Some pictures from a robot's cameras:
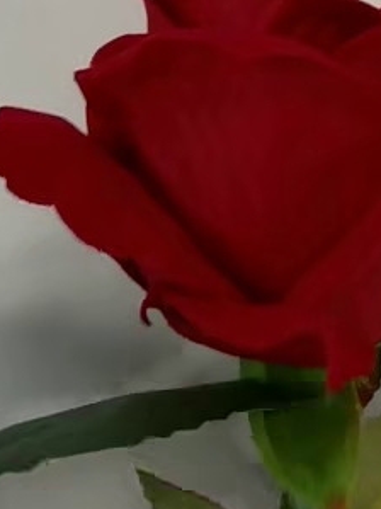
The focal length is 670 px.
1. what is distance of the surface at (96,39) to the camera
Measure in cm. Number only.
14.8
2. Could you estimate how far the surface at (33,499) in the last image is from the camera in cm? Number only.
16.8
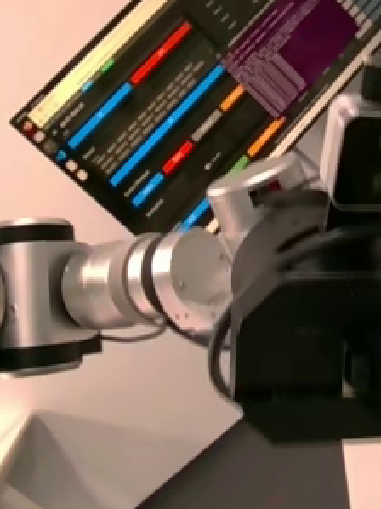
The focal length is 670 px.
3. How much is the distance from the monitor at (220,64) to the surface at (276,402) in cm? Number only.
178.0
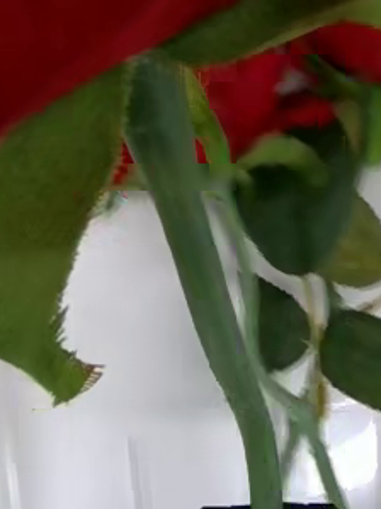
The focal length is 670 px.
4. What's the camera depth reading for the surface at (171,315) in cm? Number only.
27.7
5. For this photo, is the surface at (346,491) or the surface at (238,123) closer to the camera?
surface at (238,123)
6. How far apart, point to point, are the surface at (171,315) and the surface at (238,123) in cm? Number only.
9.4
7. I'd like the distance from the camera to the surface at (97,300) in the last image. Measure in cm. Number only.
27.2
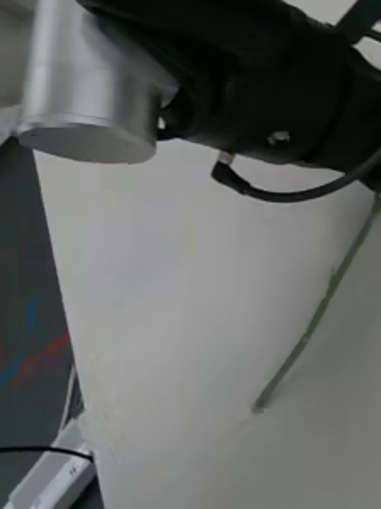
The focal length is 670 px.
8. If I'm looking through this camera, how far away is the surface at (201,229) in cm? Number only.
60.5
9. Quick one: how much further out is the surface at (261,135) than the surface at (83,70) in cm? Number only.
5.2
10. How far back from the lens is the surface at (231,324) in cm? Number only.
53.1
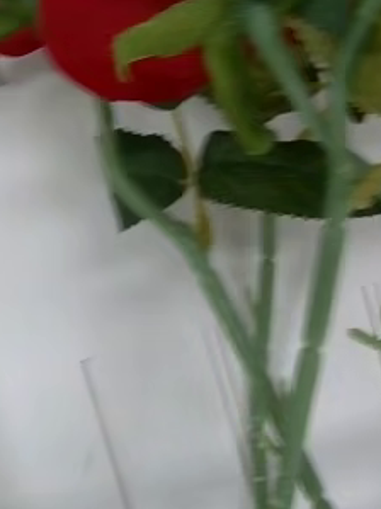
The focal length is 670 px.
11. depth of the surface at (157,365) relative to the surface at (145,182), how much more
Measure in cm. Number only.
6.7
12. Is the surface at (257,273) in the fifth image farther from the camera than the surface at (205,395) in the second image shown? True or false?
false
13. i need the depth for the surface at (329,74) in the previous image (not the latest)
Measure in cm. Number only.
34.2
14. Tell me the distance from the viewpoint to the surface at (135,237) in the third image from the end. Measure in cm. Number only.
26.7
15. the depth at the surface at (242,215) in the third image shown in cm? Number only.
22.4
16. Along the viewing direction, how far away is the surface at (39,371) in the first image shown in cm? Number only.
16.3
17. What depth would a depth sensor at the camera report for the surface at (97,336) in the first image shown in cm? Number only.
15.9
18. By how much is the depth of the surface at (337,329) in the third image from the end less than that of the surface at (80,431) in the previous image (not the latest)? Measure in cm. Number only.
143.6
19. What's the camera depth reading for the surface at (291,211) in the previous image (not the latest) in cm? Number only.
53.9
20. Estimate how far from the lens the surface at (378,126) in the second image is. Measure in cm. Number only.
27.2
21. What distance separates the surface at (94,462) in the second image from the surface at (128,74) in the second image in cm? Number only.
188.3
